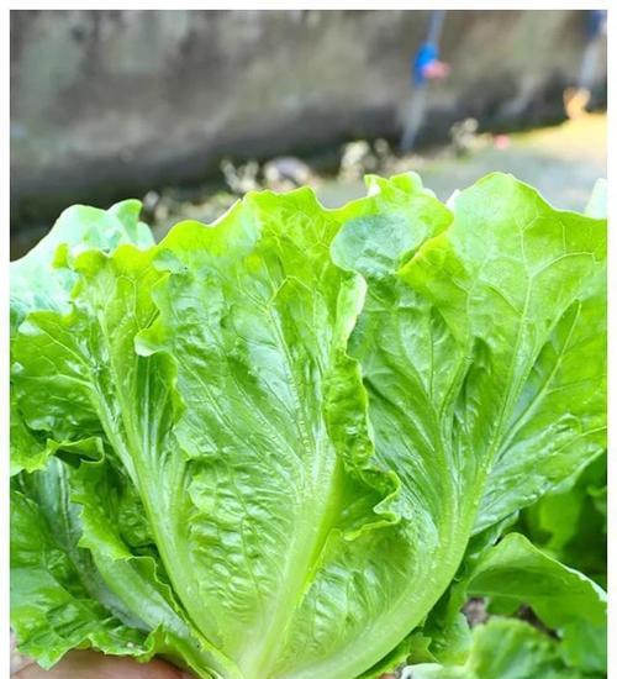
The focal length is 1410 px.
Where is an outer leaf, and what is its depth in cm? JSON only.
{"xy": [61, 580], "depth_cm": 58.6}
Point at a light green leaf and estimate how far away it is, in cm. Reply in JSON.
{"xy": [68, 245], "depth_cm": 59.5}
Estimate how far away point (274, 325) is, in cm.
55.6
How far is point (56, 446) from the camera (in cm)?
56.5
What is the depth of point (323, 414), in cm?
54.8
